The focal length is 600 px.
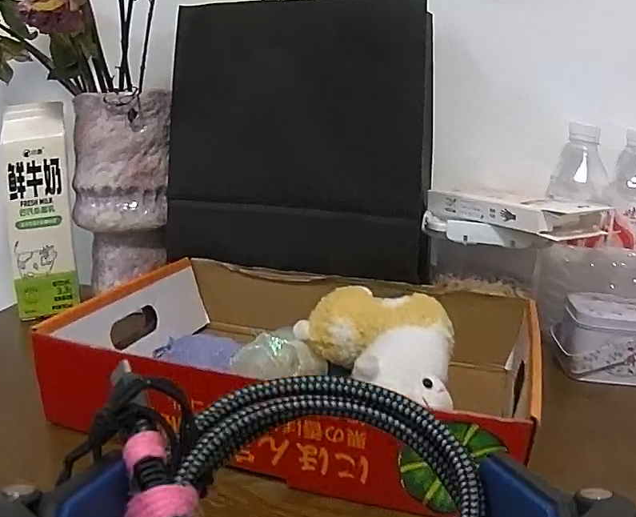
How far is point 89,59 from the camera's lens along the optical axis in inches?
22.02

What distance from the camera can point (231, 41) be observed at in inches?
21.08

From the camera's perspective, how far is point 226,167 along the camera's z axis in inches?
22.03

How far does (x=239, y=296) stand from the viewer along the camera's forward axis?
563 mm

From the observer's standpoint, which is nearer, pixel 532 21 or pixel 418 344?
pixel 418 344

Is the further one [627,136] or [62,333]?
[627,136]

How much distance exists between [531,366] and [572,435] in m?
0.095

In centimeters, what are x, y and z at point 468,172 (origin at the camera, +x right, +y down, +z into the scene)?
(15.8, -9.2, 61.1)

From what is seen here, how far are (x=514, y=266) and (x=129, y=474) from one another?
0.454m

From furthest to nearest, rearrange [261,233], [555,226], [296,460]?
[261,233]
[555,226]
[296,460]

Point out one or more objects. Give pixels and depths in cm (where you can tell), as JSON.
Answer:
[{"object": "pink band", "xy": [160, 502]}, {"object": "plush toy", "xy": [388, 342], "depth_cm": 36.2}, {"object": "coiled braided cable", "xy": [332, 486]}]

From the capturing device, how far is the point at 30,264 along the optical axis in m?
0.582

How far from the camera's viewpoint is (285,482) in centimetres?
33.3

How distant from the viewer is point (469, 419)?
0.920 feet

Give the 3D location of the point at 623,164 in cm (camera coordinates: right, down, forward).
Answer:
(31.2, -10.2, 54.8)

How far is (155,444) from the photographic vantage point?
127 millimetres

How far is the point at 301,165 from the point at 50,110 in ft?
0.948

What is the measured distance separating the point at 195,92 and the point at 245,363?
290 mm
